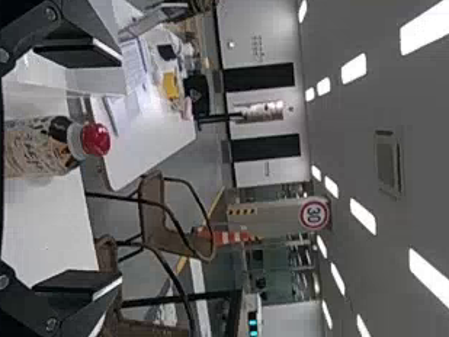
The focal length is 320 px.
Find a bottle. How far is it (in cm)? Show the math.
Location: (50, 143)
Edges: (55, 116), (58, 174)
Span in pixels = sqrt((58 - 55)^2 + (174 - 116)^2) = 58 px
Actual span: about 6.5 cm
Distance = focal length * actual span / span in pixels = 320 * 6.5 / 58 = 35.9 cm
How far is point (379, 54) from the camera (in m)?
3.761
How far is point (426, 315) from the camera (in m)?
3.327
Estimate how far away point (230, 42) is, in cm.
823.5
